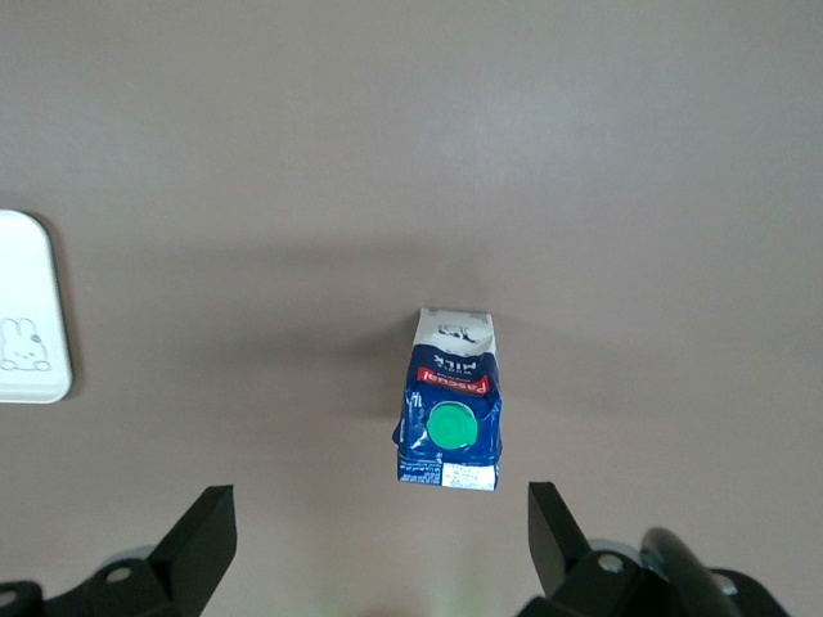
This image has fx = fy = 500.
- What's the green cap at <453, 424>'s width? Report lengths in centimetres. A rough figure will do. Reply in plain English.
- The estimated width of the green cap at <453, 424> is 3cm.
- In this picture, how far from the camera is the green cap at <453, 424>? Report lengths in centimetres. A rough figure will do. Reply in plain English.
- The green cap at <453, 424> sits 34cm from the camera.
